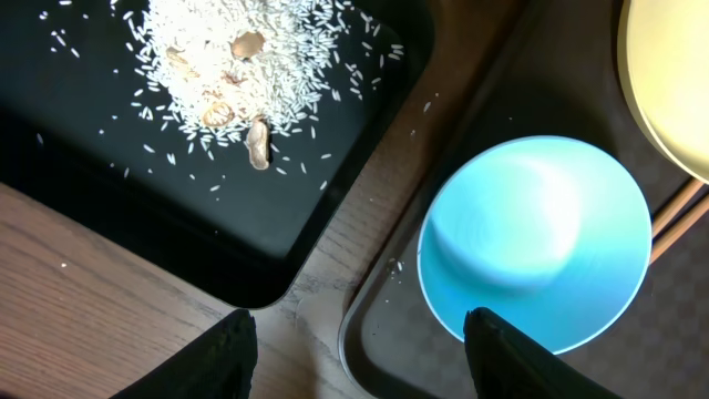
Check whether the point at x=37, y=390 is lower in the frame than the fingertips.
Yes.
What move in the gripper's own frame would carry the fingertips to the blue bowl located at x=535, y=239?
Right by 11.4 cm, then down by 5.1 cm, then forward by 12.3 cm.
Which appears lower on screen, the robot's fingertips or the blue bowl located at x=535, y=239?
The robot's fingertips.
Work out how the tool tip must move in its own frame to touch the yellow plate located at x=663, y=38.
Right by 17.3 cm, then up by 6.6 cm, then forward by 15.1 cm.
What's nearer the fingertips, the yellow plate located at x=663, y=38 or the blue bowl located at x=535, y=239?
The blue bowl.
